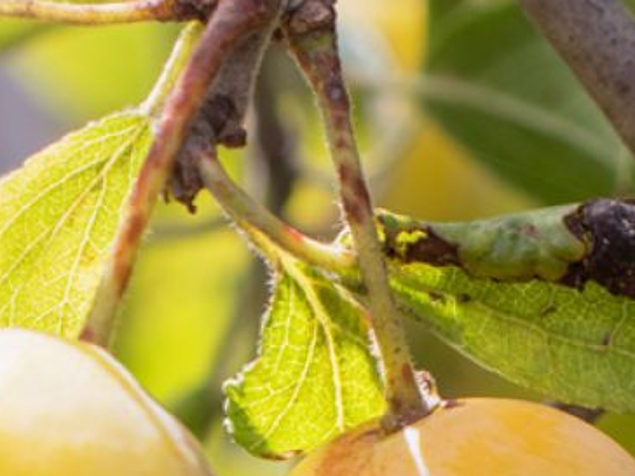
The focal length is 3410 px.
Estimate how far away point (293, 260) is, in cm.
22.9
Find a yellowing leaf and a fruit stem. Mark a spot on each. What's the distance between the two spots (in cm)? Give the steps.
Yellowing leaf: pixel (30, 244), depth ≈ 22.9 cm
Fruit stem: pixel (361, 224), depth ≈ 21.7 cm
Difference across the image ≈ 2.1 cm
Depth difference = 22.9 − 21.7 = 1.2 cm
Total distance = √(difference across the image² + depth difference²) = √(2.1² + 1.2²) = 2.4 cm
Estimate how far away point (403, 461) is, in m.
0.214
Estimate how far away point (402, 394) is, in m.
0.220
